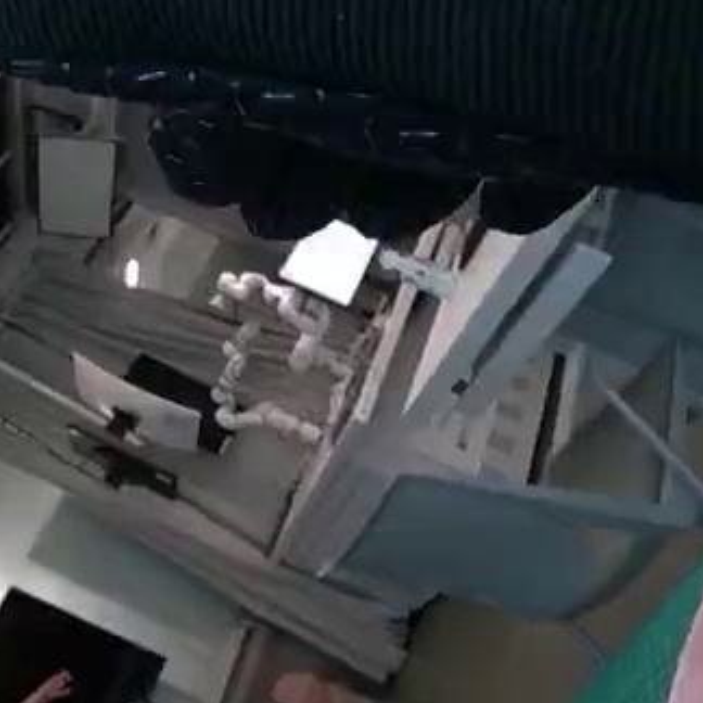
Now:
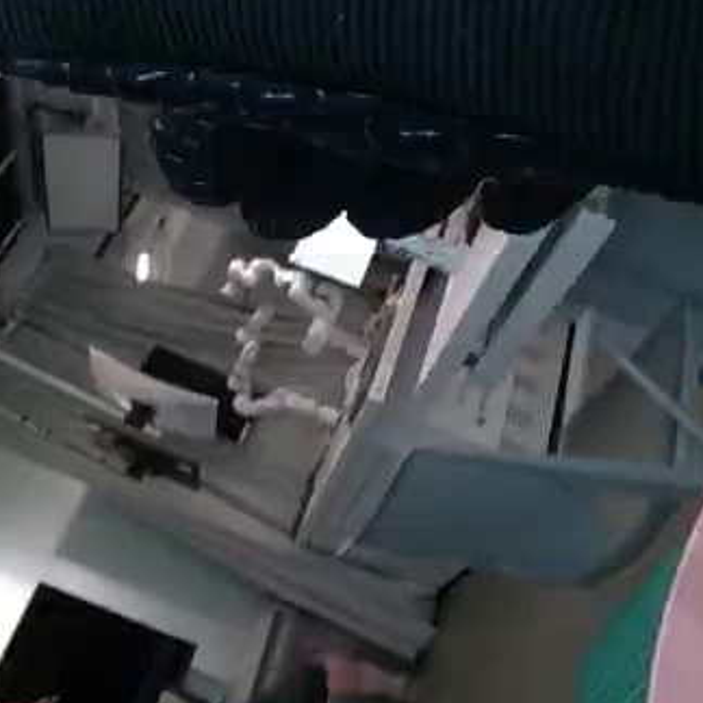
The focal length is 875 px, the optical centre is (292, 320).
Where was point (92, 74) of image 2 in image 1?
on the gripper
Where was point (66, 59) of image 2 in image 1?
on the gripper
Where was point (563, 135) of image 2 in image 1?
on the gripper
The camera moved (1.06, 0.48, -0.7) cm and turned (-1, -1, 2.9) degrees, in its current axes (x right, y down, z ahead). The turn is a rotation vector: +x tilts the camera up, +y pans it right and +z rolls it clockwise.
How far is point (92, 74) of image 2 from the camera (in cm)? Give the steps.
In image 1: it moves with the camera, so can't triangulate
Depth by eye ≈ 9.2 cm
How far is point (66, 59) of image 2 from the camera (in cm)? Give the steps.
In image 1: it moves with the camera, so can't triangulate
Depth by eye ≈ 9.0 cm
